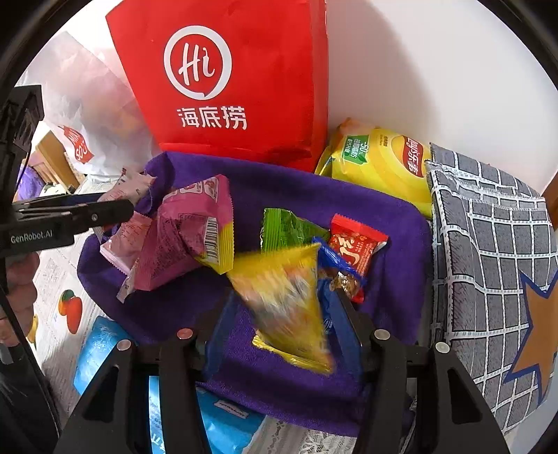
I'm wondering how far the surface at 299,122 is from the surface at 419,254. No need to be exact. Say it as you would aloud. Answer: one hundred fifty-four millimetres
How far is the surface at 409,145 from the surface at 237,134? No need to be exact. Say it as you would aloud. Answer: two hundred two millimetres
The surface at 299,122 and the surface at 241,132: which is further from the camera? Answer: the surface at 241,132
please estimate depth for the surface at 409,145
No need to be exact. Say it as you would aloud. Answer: two hundred thirteen millimetres
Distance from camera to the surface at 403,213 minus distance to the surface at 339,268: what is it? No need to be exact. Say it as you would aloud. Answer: thirty-five millimetres
